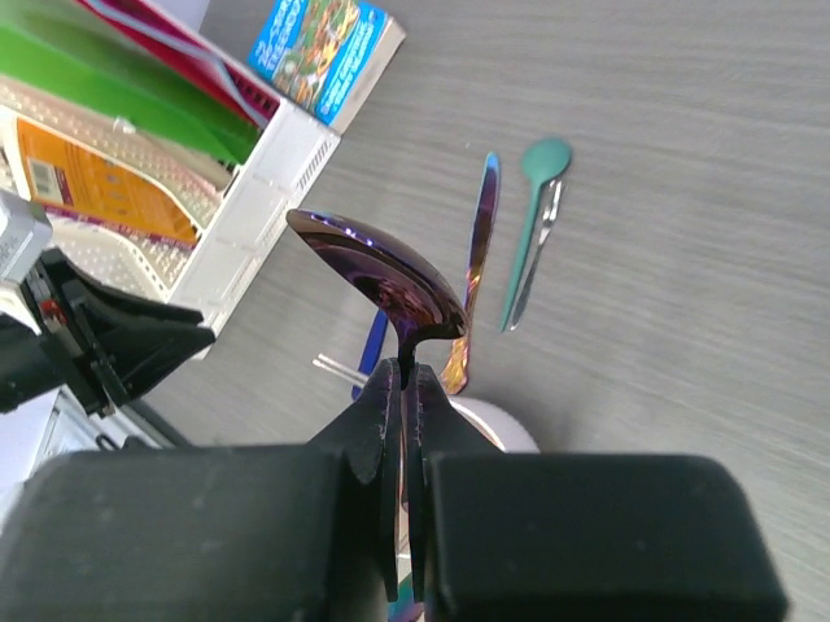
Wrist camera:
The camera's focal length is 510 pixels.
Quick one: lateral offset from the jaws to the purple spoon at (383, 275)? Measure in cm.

About 0.5 centimeters left.

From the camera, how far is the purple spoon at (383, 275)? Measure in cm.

The purple spoon at (383, 275) sits about 12.1 centimeters away.

